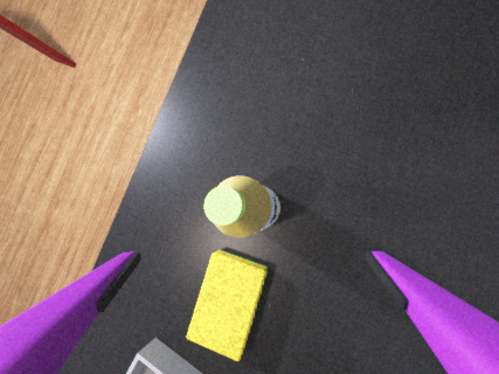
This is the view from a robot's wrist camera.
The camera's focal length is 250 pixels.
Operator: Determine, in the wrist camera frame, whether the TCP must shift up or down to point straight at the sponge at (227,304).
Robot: down
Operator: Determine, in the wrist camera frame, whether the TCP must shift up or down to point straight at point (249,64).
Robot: up
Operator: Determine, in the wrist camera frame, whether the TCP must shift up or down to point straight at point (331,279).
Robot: down
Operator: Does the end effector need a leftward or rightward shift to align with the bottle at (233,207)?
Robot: left
